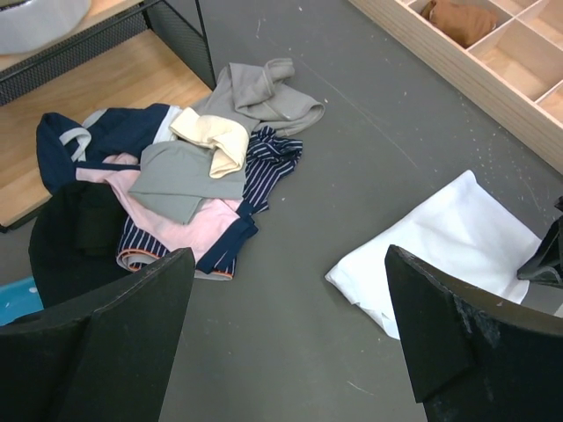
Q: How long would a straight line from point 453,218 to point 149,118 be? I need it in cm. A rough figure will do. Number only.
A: 38
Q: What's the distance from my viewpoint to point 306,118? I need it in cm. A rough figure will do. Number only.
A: 44
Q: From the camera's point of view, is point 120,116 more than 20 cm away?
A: Yes
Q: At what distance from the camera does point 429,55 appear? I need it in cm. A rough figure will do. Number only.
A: 49
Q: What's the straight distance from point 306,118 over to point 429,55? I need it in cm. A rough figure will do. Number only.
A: 21
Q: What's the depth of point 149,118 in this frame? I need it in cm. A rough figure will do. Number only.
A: 41
